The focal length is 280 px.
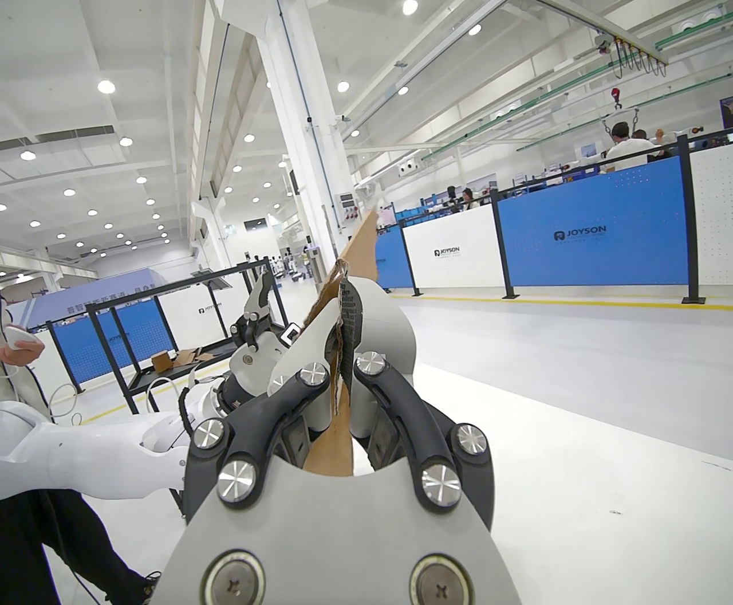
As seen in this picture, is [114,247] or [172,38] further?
[114,247]

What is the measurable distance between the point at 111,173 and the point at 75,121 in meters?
1.306

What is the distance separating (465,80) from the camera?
422.1 cm

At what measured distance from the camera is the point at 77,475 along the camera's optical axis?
1.008 feet

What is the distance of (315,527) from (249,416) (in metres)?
0.032

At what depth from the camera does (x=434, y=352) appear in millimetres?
2240

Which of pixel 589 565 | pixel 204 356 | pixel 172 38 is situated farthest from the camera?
pixel 172 38

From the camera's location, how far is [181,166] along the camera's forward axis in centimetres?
487.8

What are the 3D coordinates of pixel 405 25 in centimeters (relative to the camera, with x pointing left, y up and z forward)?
(-75.6, 352.7, 349.4)

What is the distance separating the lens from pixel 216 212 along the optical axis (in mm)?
5125

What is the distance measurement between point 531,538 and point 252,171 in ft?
18.688

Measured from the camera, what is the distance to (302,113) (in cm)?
264.5

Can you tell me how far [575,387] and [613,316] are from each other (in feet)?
3.285

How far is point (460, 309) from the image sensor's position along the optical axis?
302.6 centimetres

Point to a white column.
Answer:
(310, 143)

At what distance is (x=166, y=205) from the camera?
5.594 meters

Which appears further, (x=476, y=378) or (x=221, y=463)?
(x=476, y=378)

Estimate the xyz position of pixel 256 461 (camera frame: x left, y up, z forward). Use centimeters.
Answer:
(2.1, -3.9, 6.2)
